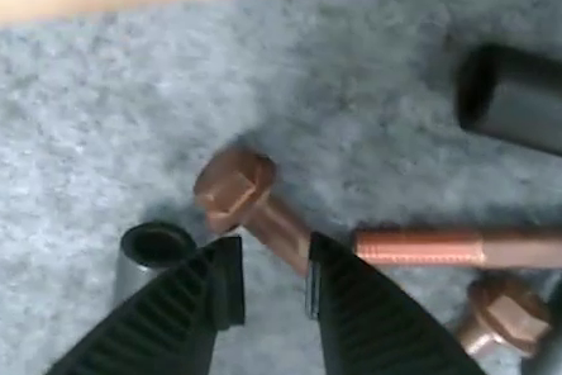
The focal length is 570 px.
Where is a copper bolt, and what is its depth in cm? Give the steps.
Location: (232, 188)
Edge pixels: (199, 174), (306, 226)
Span in the image = √((306 - 199)² + (226 - 174)²) = 119 px
Actual span ≈ 2.7 cm
Distance from the camera = focal length × actual span / span in the image = 570 × 2.7 / 119 = 12.9 cm
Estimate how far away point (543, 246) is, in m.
0.129
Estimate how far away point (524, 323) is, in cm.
13.3
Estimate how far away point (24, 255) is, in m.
0.147
